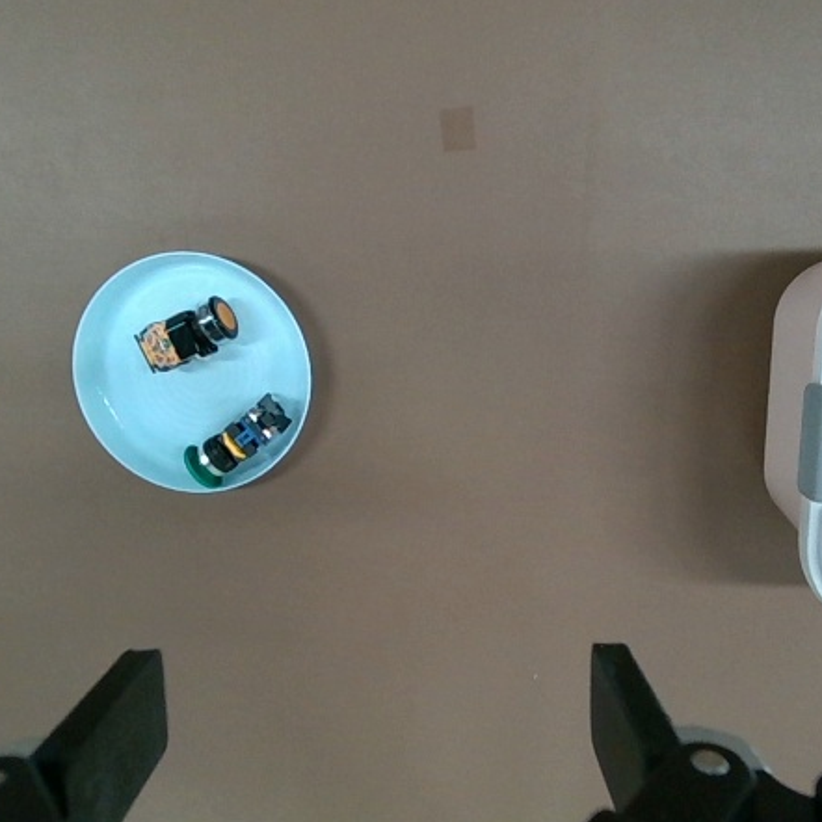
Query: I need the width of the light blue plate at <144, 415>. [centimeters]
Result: 18.5 centimeters.
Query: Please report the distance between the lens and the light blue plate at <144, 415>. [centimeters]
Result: 57.2 centimeters.
